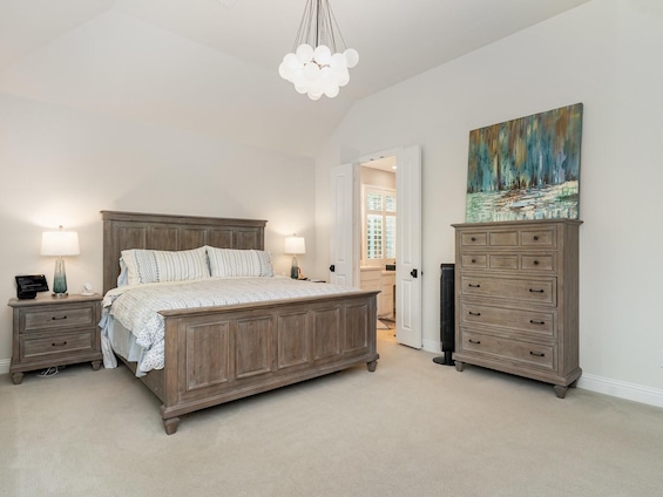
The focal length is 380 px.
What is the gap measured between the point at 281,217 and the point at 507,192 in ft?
10.4

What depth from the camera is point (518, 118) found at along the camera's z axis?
12.2 feet

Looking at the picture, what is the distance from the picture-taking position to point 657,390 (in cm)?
297

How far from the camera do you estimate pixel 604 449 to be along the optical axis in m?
2.32

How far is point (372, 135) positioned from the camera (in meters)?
5.23

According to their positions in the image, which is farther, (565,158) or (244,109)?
(244,109)

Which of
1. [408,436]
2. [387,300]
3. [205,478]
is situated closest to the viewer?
[205,478]

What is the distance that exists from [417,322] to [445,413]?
1815mm

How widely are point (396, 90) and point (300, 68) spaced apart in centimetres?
260

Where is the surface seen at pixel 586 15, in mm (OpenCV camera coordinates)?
(2163, -1981, 3321)

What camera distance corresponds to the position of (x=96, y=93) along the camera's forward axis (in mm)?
3959

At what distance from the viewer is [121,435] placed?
7.99ft

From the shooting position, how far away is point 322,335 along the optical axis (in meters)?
3.39

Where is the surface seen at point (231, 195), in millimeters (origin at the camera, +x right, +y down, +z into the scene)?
(-1374, -736, 5258)

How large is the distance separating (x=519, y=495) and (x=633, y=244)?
7.43ft

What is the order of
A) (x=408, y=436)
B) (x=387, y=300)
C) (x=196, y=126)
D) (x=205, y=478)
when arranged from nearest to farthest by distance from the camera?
(x=205, y=478) → (x=408, y=436) → (x=196, y=126) → (x=387, y=300)

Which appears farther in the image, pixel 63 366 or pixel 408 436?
pixel 63 366

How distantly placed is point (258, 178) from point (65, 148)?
2.34 meters

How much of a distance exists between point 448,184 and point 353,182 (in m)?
1.47

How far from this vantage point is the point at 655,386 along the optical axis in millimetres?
2982

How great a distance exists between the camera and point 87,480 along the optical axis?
6.46 feet

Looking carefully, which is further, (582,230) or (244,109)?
(244,109)

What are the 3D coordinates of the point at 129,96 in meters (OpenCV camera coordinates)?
(-2.20, -1.65, 4.13)
